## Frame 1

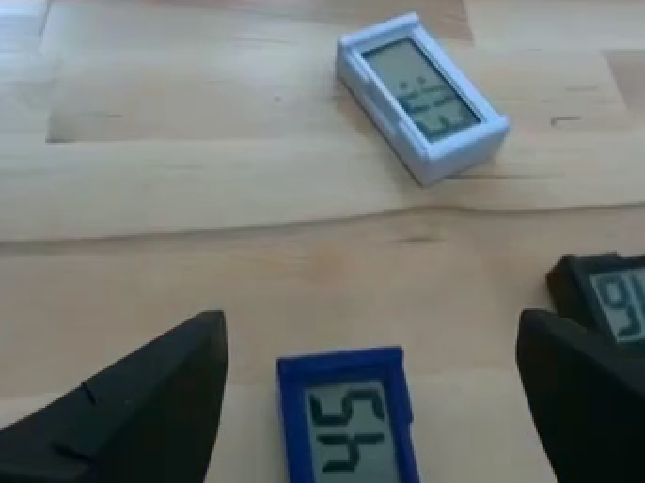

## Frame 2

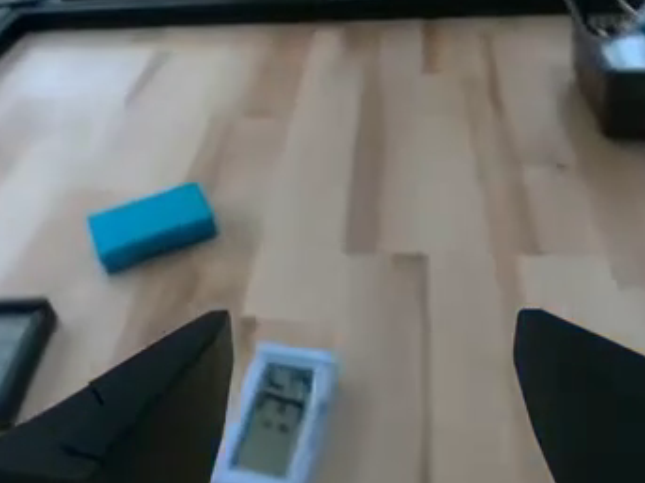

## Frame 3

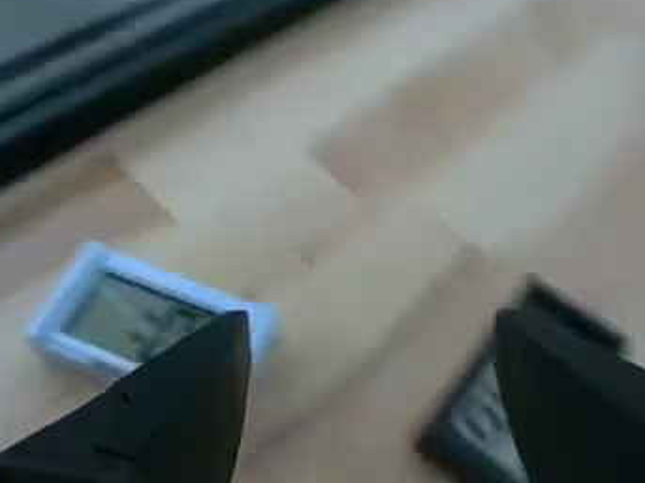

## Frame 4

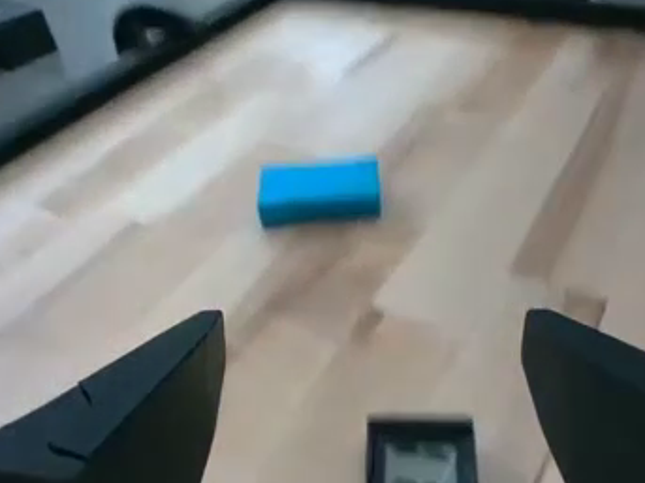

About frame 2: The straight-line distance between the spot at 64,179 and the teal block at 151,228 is 10.3 centimeters.
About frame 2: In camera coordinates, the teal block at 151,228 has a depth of 31.5 centimeters.
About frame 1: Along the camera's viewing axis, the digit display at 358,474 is 15.2 centimeters out.
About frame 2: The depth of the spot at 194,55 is 49.2 centimeters.
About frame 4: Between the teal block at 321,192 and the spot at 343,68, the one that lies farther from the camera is the spot at 343,68.
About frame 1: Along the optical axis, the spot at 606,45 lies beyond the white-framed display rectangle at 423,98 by 3.8 centimeters.
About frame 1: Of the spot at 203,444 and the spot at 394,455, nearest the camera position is the spot at 203,444.
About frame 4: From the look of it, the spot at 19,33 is 293.6 centimeters from the camera.
